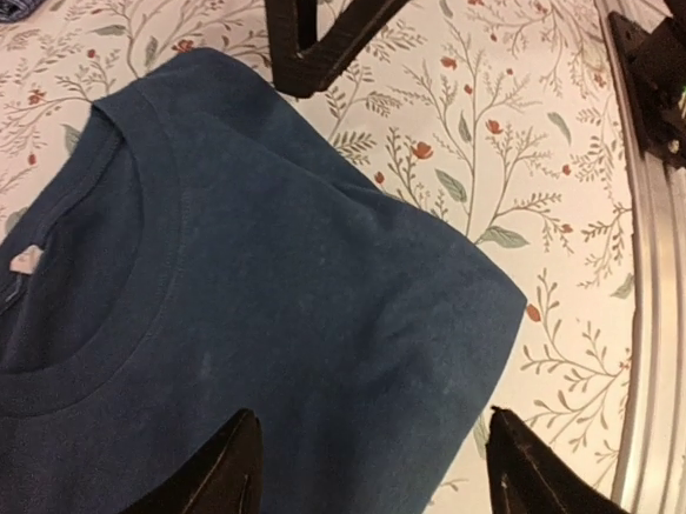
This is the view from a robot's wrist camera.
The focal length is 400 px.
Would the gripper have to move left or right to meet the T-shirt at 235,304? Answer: Left!
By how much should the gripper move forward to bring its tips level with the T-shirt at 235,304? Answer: 7.2 centimeters or so.
